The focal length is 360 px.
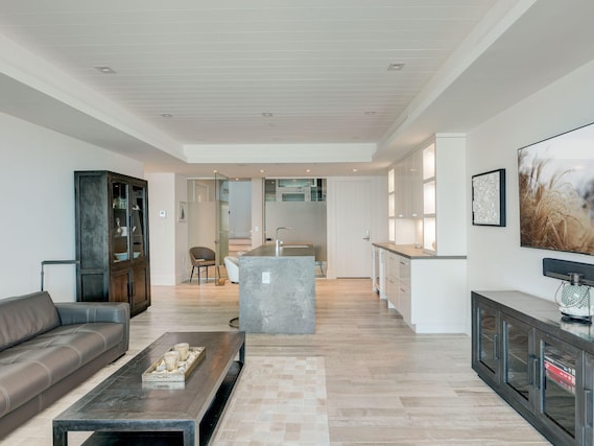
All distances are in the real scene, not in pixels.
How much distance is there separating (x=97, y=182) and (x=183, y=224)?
12.0 feet

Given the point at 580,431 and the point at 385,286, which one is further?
the point at 385,286

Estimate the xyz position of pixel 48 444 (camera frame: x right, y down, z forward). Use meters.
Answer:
(-1.48, 1.32, 2.18)

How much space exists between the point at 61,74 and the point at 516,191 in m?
4.10

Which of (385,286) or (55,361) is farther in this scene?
(385,286)

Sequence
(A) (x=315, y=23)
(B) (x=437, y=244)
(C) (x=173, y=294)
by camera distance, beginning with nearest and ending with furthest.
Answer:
(A) (x=315, y=23)
(B) (x=437, y=244)
(C) (x=173, y=294)

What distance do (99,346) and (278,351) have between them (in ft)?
5.39

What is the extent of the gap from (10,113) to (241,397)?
3326 mm

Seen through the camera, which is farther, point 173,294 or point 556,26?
point 173,294

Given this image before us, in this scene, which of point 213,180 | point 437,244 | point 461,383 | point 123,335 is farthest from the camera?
point 213,180

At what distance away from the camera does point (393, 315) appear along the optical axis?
16.8 ft

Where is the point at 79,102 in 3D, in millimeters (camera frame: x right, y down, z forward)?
(-1989, -1100, 3361)

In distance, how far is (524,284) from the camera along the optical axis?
307 cm

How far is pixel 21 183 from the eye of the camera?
369cm

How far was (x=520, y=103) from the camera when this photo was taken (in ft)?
10.2

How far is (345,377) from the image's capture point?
309cm

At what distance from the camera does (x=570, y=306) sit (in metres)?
2.17

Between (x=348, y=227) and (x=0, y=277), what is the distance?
6.34m

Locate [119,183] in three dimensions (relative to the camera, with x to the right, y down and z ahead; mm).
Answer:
(-2364, -528, 4878)

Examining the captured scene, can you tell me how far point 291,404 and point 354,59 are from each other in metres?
2.70

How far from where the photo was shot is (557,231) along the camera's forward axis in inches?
99.2

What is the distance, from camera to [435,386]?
2889mm

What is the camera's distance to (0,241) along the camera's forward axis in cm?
344
